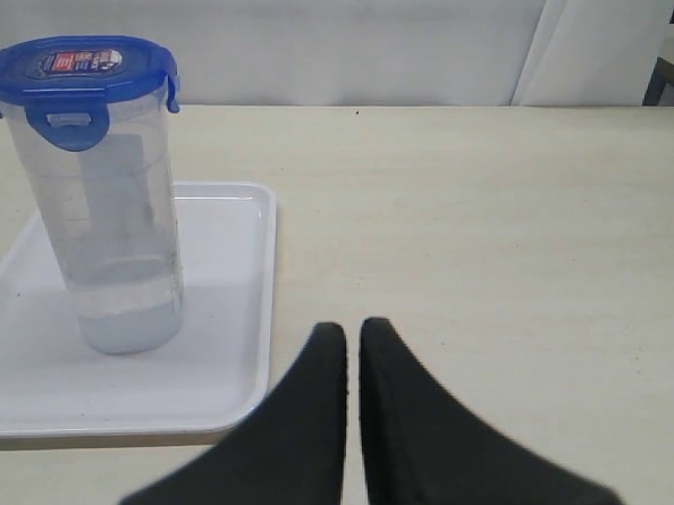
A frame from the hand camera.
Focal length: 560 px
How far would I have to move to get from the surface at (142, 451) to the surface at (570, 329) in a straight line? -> Looks like 296 mm.
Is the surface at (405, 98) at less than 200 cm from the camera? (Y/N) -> Y
